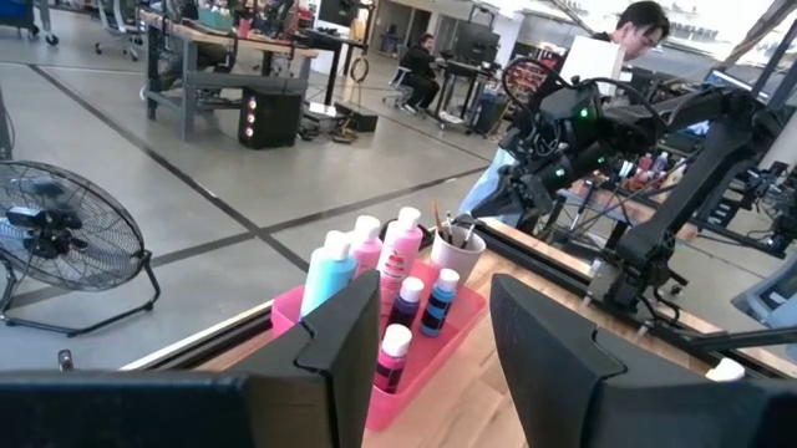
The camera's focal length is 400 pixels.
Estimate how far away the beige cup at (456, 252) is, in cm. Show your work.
Actual size ≈ 7.4 cm
Opposite edges: (434, 240), (475, 264)
Apparent size = √((475 − 434)² + (264 − 240)²) = 48 px
Depth = focal length × actual size / apparent size = 400 × 7.4 / 48 = 61.7 cm
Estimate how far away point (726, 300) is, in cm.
286.2
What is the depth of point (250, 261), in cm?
207.0
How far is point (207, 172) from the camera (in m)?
2.901
